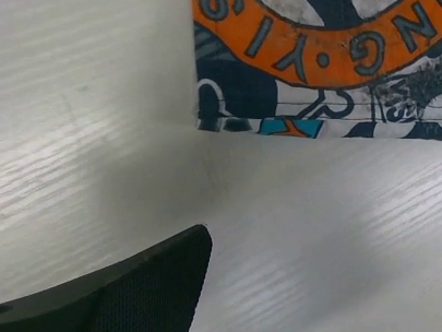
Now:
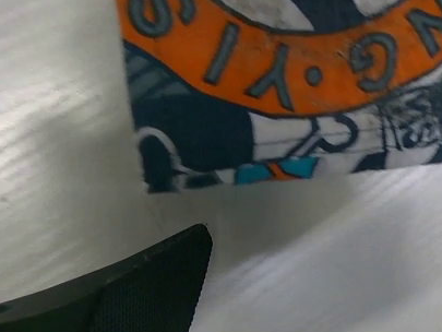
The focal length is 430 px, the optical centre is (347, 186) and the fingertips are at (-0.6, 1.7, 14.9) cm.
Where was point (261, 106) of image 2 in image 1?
[284, 77]
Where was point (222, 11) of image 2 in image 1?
[261, 8]
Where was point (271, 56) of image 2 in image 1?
[293, 42]
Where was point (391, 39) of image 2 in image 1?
[380, 37]
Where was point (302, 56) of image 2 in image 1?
[315, 44]
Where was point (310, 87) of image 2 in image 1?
[319, 67]
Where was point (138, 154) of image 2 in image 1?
[197, 97]
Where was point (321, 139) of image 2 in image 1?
[325, 106]
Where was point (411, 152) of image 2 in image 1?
[394, 125]
